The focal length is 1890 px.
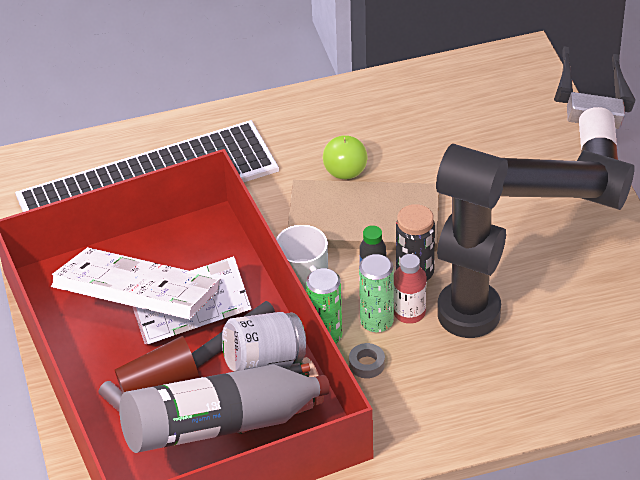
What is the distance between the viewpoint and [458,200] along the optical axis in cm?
279.1

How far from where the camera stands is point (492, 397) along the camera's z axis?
290.9 cm

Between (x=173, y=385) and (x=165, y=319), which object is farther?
(x=165, y=319)

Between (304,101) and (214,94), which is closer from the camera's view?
(304,101)

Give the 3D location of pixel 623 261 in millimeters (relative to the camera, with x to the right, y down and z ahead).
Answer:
(497, 35, 3094)

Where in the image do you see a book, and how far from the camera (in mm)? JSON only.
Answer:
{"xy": [136, 283], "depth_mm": 2908}

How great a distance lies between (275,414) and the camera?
2745mm

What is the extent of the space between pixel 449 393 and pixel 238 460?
0.390 metres

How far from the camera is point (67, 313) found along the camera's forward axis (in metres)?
3.049

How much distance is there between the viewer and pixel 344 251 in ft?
10.263

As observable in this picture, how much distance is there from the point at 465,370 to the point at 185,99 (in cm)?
199.7

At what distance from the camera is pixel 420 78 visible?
11.202 feet

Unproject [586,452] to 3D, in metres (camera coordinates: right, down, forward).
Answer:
(0.562, 0.448, 3.985)

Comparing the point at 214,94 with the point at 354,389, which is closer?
the point at 354,389

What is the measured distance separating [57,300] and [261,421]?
1.646 ft

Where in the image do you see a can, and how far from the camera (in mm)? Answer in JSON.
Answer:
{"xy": [327, 299], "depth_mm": 2902}

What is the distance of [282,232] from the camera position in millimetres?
3048

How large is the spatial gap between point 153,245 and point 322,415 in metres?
0.460

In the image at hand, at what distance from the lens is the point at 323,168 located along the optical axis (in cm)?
326.3
